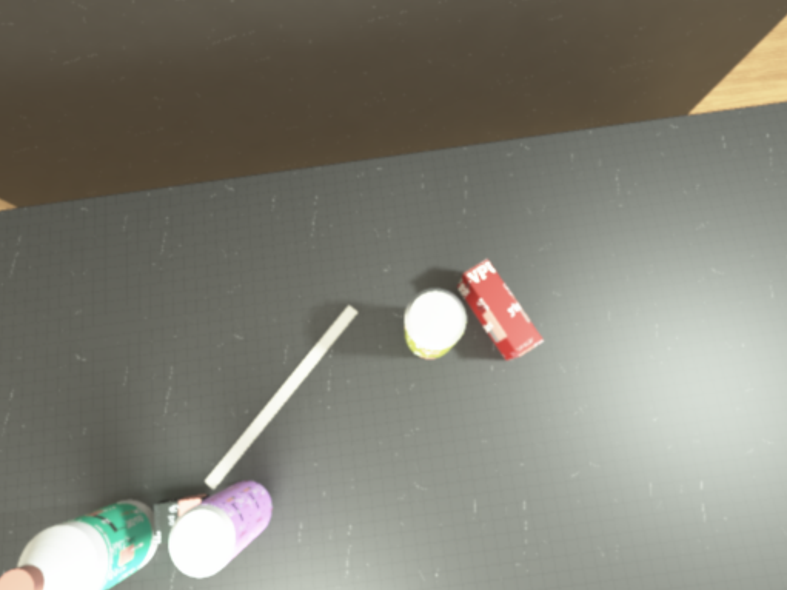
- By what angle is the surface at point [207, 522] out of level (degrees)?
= 0
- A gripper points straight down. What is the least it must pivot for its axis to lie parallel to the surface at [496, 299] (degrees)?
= 90
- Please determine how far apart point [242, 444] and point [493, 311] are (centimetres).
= 29.8
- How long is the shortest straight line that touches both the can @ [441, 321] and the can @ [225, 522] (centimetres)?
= 20.8
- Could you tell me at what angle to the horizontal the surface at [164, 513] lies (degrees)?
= 0
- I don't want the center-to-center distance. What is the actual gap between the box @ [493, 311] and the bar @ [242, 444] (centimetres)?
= 11.6
